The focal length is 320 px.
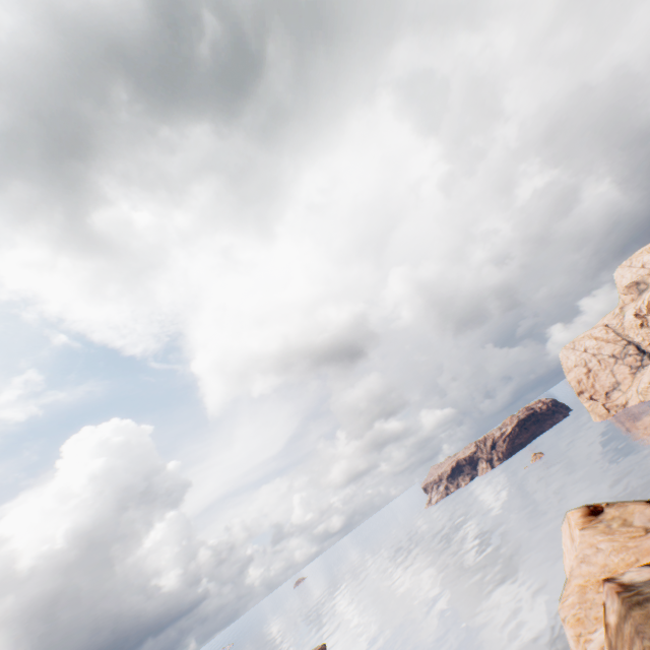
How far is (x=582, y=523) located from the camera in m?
18.0

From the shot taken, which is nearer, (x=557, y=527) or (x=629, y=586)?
(x=629, y=586)

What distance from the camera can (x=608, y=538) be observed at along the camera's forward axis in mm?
15328

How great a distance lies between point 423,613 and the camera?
7494 centimetres

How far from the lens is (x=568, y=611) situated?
1388cm

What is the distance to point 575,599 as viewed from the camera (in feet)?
45.8

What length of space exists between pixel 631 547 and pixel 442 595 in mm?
84767

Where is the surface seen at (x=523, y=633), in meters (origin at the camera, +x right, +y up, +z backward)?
(29.23, -45.38, -47.84)

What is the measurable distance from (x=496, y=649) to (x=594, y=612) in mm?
53811

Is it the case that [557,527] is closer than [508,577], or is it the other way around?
[508,577]

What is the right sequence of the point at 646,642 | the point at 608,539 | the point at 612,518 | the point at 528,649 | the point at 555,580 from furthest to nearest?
the point at 555,580 > the point at 528,649 > the point at 612,518 > the point at 608,539 > the point at 646,642

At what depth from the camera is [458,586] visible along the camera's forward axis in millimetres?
75500

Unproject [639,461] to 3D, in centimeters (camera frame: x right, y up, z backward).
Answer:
(6994, -3039, -7231)

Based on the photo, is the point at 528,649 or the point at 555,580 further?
the point at 555,580

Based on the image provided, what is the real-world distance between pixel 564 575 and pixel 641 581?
229ft

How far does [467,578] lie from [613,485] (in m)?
38.4

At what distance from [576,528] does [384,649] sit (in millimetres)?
79428

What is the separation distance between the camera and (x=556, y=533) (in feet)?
223

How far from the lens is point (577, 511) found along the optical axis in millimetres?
20281

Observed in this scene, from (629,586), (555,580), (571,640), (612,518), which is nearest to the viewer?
(629,586)

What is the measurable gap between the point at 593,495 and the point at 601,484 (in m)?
3.99

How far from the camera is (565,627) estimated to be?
13602 millimetres

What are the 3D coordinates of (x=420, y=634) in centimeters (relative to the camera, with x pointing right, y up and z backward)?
(1984, -6393, -6719)
